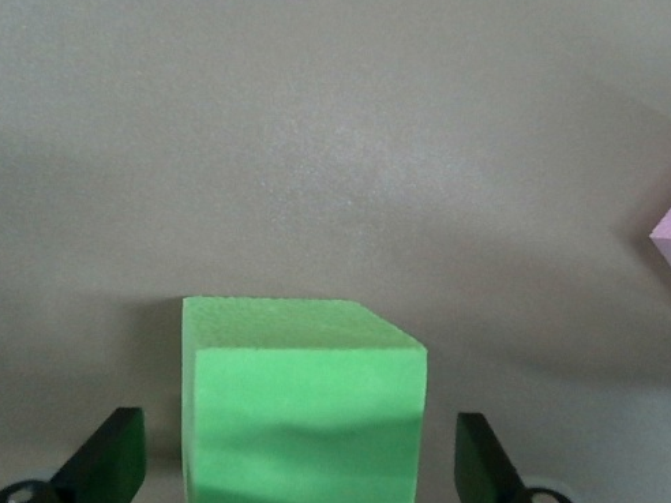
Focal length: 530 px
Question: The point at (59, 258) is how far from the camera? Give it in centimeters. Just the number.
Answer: 16.2

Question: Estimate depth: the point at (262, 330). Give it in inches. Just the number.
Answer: 5.4

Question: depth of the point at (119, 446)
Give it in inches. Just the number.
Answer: 5.3

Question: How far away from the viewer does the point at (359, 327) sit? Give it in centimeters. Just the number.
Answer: 15.1

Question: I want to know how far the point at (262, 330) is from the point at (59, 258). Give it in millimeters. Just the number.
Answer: 73

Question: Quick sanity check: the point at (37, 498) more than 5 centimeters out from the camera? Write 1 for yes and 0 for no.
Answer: 1

